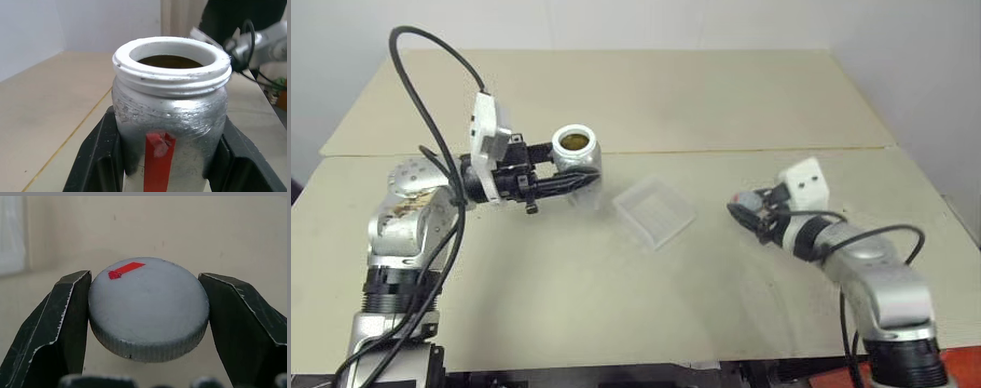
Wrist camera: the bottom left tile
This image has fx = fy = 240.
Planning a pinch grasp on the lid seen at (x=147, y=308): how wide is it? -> Close to 4.3 centimetres.
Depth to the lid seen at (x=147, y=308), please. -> Roughly 8.3 centimetres from the viewpoint.
